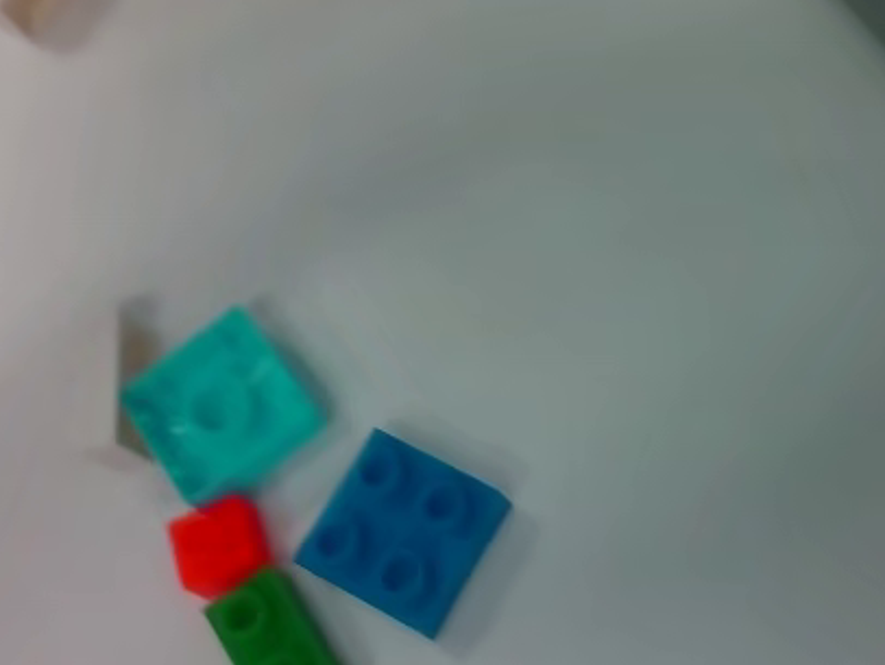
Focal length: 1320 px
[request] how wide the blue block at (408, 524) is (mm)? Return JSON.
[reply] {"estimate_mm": 32}
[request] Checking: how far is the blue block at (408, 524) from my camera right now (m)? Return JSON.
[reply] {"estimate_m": 0.260}
